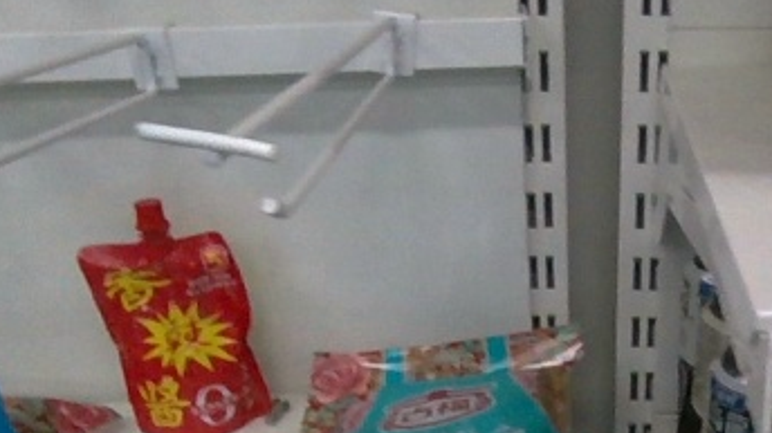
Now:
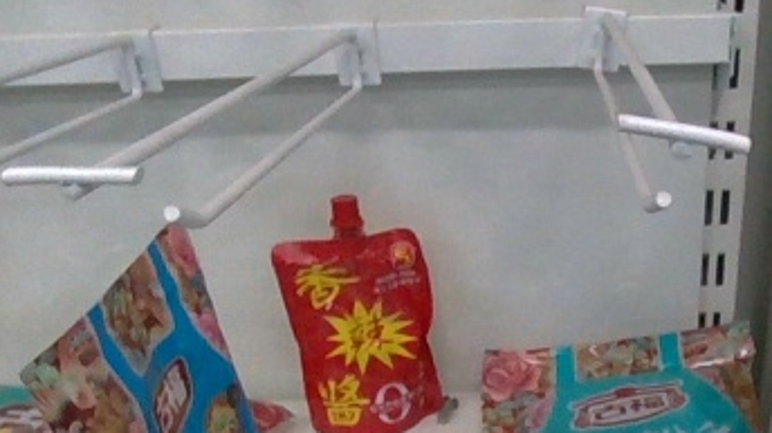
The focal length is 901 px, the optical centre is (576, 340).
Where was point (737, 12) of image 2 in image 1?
[538, 15]
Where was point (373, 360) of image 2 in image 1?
[191, 362]
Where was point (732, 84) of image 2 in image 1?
[543, 87]
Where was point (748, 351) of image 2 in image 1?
[576, 353]
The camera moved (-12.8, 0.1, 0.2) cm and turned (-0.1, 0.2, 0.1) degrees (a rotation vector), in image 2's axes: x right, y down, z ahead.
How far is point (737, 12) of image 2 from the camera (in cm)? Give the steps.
In image 1: (538, 15)
Lens distortion: small
With the camera's turn undone = (538, 15) rotated by (0.1, -0.2, -0.1) degrees = (534, 13)
Shift in x = 534 − 737 = -203 px
Pixels from centre = 534 − 576 = -42 px
Depth = (focal length × move right − pixels from centre × move ahead) ÷ shift = (901 × (-12.8) − (-42) × 0.2) ÷ (-203) = (-11532.8 − (-8.4)) ÷ (-203) = -11524.4 ÷ (-203) = 56.8 cm
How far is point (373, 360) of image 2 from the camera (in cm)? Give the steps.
In image 1: (191, 362)
Lens distortion: small
With the camera's turn undone = (191, 362) rotated by (0.1, -0.2, -0.1) degrees = (187, 361)
Shift in x = 187 − 373 = -186 px
Pixels from centre = 187 − 576 = -389 px
Depth = (focal length × move right − pixels from centre × move ahead) ÷ shift = (901 × (-12.8) − (-389) × 0.2) ÷ (-186) = (-11532.8 − (-77.8)) ÷ (-186) = -11455 ÷ (-186) = 61.6 cm
